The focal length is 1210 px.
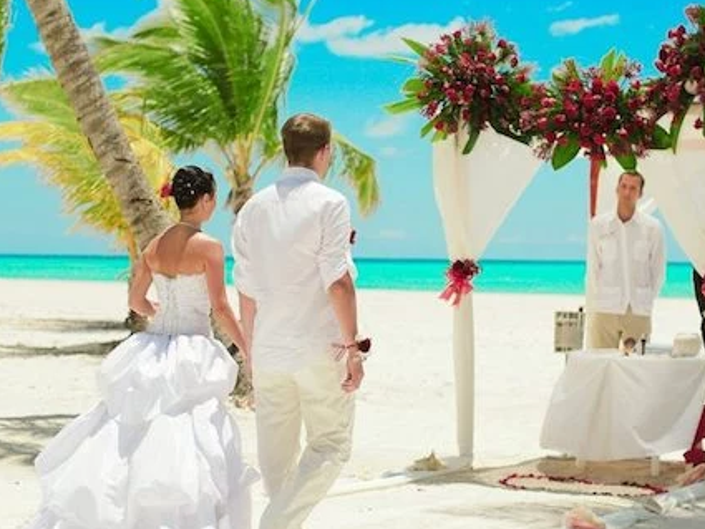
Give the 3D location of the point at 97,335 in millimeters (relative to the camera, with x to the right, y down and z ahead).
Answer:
(-3972, 1115, 18990)

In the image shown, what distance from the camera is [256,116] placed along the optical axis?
12936 mm

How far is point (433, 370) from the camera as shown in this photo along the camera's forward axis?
15714 mm

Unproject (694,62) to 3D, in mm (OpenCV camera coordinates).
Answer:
(2249, -1334, 7888)

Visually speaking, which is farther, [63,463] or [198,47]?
[198,47]

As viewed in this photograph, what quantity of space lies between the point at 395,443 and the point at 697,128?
12.7 ft

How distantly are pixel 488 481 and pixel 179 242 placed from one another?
12.5ft

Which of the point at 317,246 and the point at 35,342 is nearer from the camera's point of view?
the point at 317,246

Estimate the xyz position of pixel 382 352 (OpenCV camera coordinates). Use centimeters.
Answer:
(45, 131, 1793)

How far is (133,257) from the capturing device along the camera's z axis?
16.7m

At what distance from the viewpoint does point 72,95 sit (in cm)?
978

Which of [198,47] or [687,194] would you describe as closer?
[687,194]

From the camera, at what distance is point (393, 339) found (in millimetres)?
20568

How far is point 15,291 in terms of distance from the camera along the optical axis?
133ft

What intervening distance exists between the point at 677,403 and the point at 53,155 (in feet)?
36.8

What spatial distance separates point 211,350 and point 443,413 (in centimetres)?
714

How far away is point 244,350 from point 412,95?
411cm

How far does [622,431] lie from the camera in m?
8.04

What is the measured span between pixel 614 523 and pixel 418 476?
6.19 ft

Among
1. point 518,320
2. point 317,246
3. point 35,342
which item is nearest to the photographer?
point 317,246

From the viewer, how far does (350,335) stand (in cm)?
483

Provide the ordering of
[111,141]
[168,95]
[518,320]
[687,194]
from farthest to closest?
1. [518,320]
2. [168,95]
3. [111,141]
4. [687,194]

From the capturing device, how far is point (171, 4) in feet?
44.8
